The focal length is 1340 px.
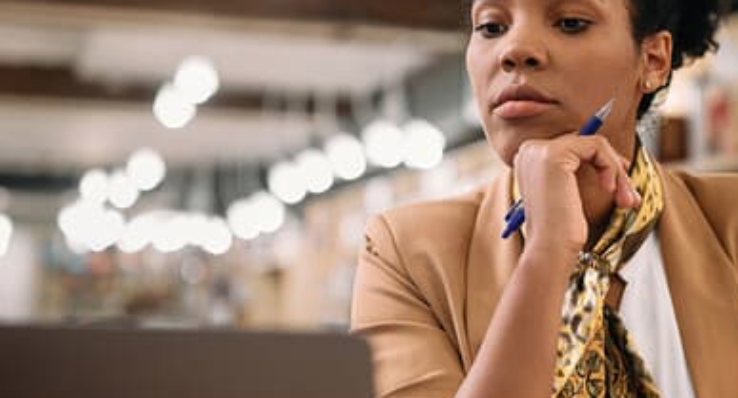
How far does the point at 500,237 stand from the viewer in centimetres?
159

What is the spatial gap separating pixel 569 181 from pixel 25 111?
38.8 ft

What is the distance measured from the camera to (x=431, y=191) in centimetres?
1007

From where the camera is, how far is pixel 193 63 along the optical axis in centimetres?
731

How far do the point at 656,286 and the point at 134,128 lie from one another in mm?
12108

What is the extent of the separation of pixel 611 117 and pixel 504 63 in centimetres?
17

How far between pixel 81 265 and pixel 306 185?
11851 mm

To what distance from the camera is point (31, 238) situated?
21863 mm

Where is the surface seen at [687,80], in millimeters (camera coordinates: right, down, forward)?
(1448, -538, 6046)

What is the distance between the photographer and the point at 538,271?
53.0 inches

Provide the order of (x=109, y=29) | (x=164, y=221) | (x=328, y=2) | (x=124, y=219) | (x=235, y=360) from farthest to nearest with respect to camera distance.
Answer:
(x=124, y=219) → (x=164, y=221) → (x=109, y=29) → (x=328, y=2) → (x=235, y=360)

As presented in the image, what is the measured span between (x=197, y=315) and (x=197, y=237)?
4601 millimetres

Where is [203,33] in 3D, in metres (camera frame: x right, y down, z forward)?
(-1.05, -1.05, 8.64)

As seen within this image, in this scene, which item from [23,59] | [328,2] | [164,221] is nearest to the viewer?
[328,2]

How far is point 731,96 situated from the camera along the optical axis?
5.54 metres

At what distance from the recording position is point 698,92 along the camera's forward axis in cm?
586

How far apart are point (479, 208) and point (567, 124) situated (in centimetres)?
17

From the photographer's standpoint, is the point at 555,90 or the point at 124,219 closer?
the point at 555,90

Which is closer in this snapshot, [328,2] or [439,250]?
[439,250]

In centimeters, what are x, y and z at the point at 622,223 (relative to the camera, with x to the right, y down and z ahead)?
(30, 3, 155)

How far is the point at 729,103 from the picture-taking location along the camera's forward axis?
556 centimetres

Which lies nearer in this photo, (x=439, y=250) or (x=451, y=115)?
(x=439, y=250)

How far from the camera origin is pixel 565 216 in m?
1.39
